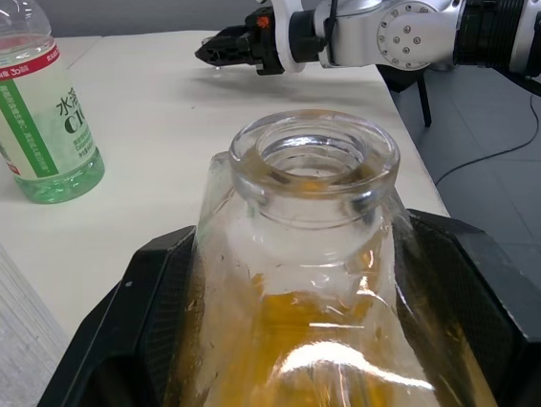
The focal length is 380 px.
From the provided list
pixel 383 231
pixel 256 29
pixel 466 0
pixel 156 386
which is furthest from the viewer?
pixel 256 29

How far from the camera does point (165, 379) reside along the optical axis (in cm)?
6.7

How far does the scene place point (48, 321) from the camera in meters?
0.140

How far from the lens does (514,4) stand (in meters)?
0.262

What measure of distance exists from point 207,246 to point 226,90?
34.4 centimetres

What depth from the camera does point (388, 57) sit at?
325 mm

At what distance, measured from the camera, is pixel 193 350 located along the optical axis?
0.073m

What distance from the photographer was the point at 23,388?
4.80 inches

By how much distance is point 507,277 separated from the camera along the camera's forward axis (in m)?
0.065

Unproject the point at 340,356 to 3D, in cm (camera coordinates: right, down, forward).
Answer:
(1.3, 2.8, 6.9)

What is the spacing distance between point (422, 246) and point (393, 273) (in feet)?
0.033

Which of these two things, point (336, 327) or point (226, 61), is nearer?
point (336, 327)

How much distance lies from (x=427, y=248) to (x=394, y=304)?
0.015 m

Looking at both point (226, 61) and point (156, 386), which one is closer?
point (156, 386)

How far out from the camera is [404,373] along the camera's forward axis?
0.217 feet

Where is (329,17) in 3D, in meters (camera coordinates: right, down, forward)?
(0.051, -0.162, 0.325)

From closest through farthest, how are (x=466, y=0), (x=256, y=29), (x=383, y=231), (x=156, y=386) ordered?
(x=156, y=386) < (x=383, y=231) < (x=466, y=0) < (x=256, y=29)

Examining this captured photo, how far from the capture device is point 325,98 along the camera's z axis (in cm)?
38.1

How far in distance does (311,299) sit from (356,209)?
2.1 cm

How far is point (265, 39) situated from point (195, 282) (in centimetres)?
32.7

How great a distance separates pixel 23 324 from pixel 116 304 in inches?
3.16

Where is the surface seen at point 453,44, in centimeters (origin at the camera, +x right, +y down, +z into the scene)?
(14.3, -12.4, 29.1)
